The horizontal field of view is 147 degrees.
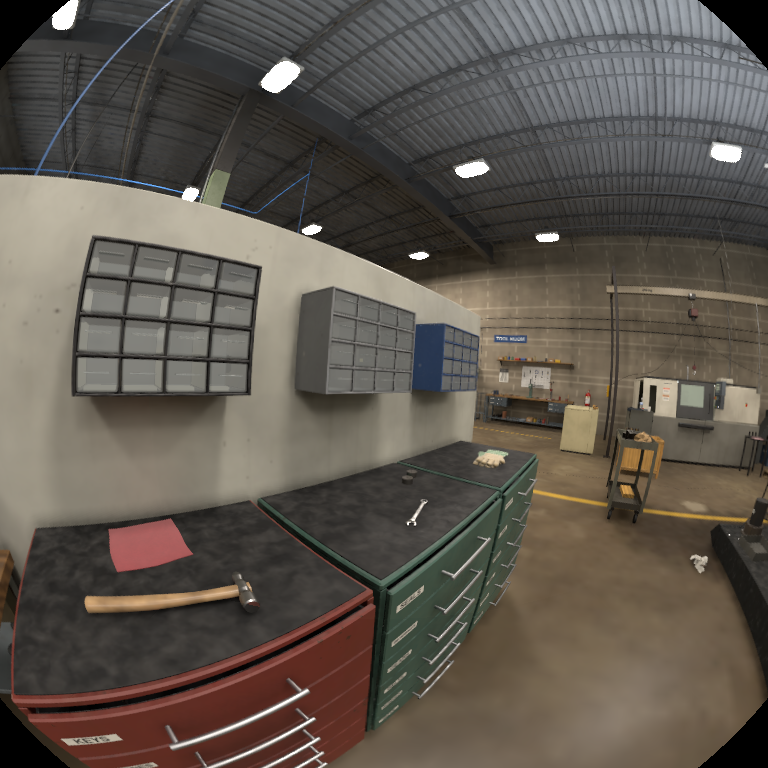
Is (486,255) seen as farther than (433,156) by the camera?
Yes

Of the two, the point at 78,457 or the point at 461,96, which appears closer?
the point at 78,457

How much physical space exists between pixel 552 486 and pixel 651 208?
721.2 centimetres

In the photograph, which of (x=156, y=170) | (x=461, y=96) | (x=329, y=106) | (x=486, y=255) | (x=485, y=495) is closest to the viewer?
(x=485, y=495)

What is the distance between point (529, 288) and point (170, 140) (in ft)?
33.655

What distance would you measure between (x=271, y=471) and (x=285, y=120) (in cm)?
607.9

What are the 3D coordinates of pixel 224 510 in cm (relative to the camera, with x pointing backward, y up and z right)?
(-68.1, -34.2, -43.2)

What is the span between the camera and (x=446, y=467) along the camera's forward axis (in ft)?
4.100

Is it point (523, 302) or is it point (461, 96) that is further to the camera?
point (523, 302)

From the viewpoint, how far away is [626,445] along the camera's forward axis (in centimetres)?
215.6

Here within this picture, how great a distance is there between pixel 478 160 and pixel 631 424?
5166mm

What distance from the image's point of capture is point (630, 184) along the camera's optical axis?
363.9cm

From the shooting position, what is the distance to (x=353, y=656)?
405 millimetres

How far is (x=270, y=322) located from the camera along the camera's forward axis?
0.818 m

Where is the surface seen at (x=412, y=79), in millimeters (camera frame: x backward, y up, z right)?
(-2851, 4646, 435)

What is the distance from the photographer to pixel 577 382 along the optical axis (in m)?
7.295

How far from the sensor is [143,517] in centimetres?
54.0

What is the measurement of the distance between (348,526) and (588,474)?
446.1cm

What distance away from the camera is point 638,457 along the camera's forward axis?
131.70 inches

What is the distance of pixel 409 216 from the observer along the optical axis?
25.238 ft

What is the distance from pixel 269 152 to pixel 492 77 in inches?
183.18

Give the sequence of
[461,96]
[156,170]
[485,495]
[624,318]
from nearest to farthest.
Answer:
1. [485,495]
2. [461,96]
3. [156,170]
4. [624,318]

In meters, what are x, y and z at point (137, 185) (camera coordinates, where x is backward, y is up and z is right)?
(-4.644, 5.174, -6.426)
